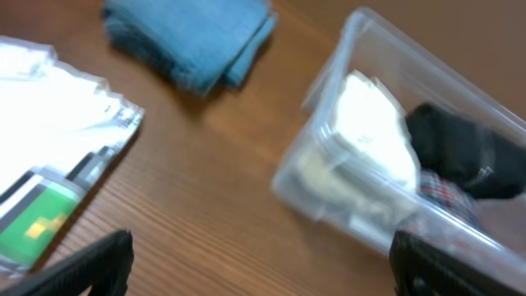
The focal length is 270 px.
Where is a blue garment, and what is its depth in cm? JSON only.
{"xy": [196, 38], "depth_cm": 34.0}
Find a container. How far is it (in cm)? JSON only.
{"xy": [376, 50], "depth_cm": 39.1}
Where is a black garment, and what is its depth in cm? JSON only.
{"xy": [475, 159], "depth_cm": 35.9}
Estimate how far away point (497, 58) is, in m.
0.505
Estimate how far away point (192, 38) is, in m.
0.336
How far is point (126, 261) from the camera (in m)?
0.091
